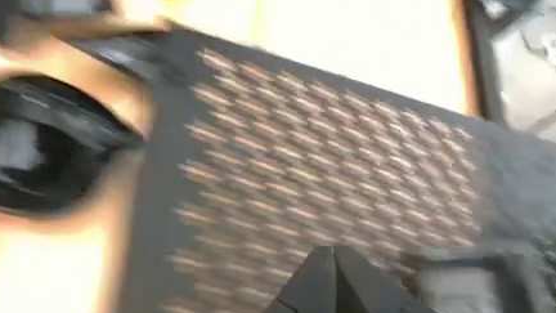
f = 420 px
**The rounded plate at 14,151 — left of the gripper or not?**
Yes

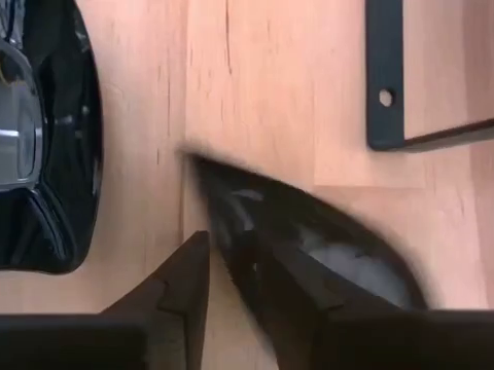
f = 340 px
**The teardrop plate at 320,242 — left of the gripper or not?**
No

